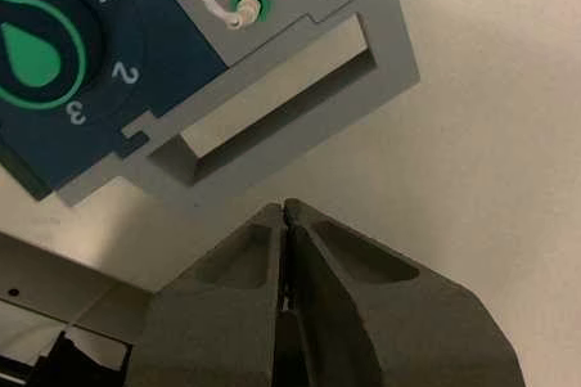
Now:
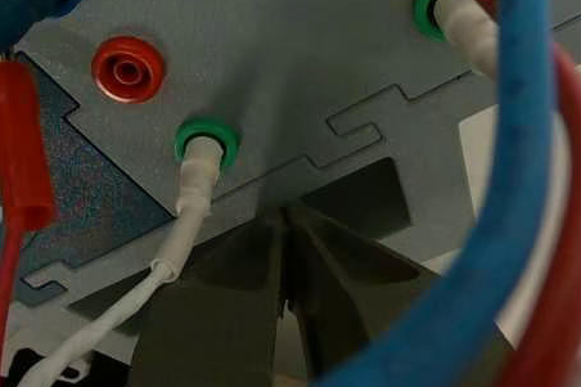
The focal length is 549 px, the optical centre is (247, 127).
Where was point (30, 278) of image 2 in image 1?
[125, 129]
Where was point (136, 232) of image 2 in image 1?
[204, 80]
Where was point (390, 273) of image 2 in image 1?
on the gripper
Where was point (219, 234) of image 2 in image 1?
[255, 81]
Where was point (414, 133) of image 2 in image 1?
out of view
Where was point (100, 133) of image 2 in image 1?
[188, 1]
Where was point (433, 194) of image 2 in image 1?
[388, 42]
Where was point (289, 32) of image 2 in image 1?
out of view
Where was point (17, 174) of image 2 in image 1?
out of view
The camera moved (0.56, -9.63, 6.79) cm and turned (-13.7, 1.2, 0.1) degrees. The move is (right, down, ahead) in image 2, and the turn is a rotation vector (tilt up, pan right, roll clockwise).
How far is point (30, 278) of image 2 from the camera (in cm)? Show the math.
Match in image 1: (125, 129)
Lens distortion: small
With the camera's turn undone = (125, 129) rotated by (13.7, -1.2, -0.1) degrees = (109, -5)
Shift in y = -5 - 278 = -283 px
Pixels from centre = -5 - 127 = -132 px
Depth = (focal length · move down - pixels from centre · move ahead) / shift = (549 · (-9.63) - (-132) · 6.79) / (-283) = (-5286.87 - (-896.28)) / (-283) = -4390.59 / (-283) = 15.5 cm
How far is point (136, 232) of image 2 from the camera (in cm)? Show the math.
Match in image 1: (204, 80)
Lens distortion: small
With the camera's turn undone = (204, 80) rotated by (13.7, -1.2, -0.1) degrees = (190, -58)
Shift in y = -58 - 232 = -290 px
Pixels from centre = -58 - 127 = -185 px
Depth = (focal length · move down - pixels from centre · move ahead) / shift = (549 · (-9.63) - (-185) · 6.79) / (-290) = (-5286.87 - (-1256.15)) / (-290) = -4030.72 / (-290) = 13.9 cm
